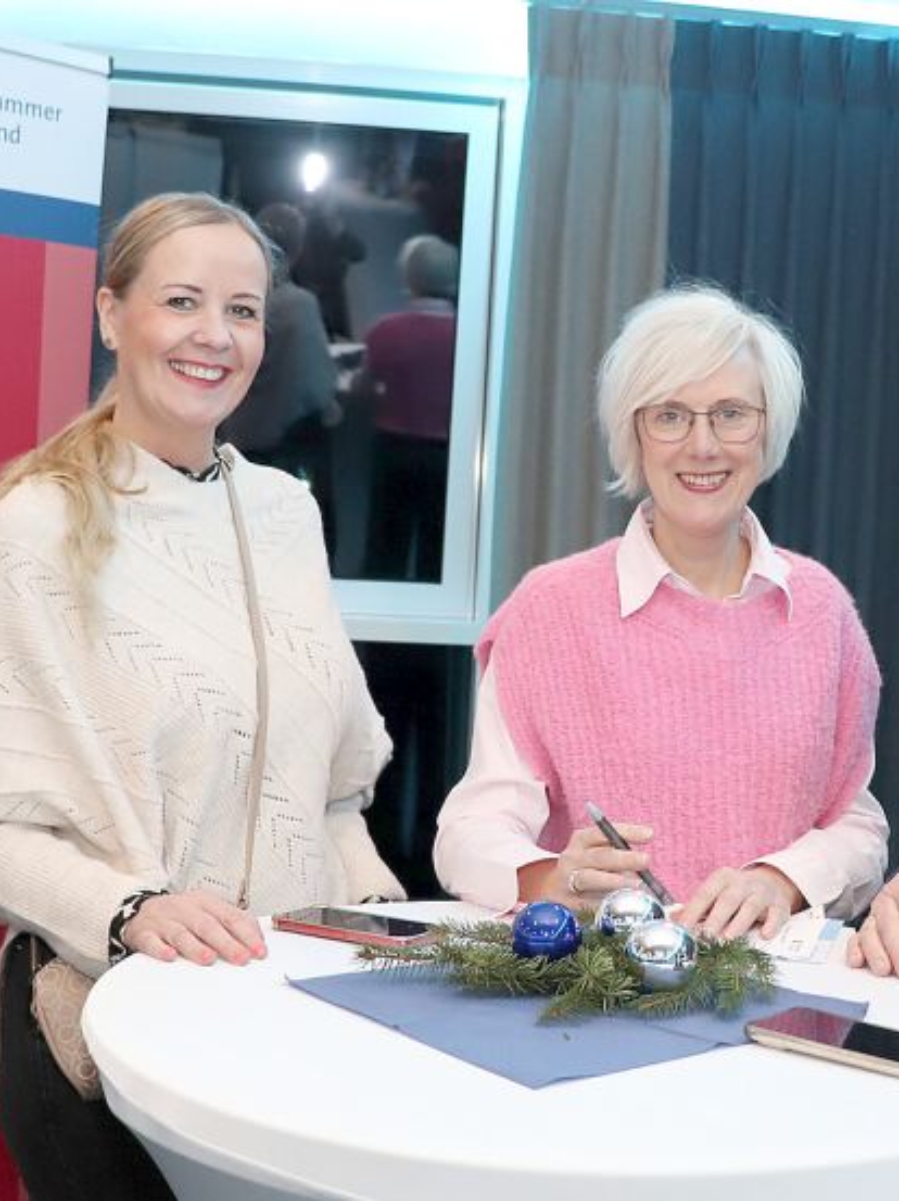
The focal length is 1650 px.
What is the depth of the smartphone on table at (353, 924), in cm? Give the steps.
Edges: (275, 916), (424, 940)
True size ~ 14.5 cm
Apparent size = sqrt((424 - 275)**2 + (940 - 916)**2) = 151 px
Distance from the camera = focal length * true size / apparent size = 1650 * 14.5 / 151 = 158.4 cm
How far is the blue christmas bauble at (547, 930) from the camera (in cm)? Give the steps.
Edges: (512, 930), (583, 931)
True size ~ 5.8 cm
Apparent size = sqrt((583 - 512)**2 + (931 - 930)**2) = 71 px
Distance from the camera = focal length * true size / apparent size = 1650 * 5.8 / 71 = 134.8 cm
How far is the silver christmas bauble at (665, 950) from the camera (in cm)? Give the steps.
Edges: (625, 950), (697, 950)
True size ~ 5.8 cm
Apparent size = 697 - 625 = 72 px
Distance from the camera = focal length * true size / apparent size = 1650 * 5.8 / 72 = 132.9 cm
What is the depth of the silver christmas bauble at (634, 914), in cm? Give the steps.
Edges: (595, 924), (657, 898)
True size ~ 5.8 cm
Apparent size = sqrt((657 - 595)**2 + (924 - 898)**2) = 67 px
Distance from the camera = focal length * true size / apparent size = 1650 * 5.8 / 67 = 142.8 cm
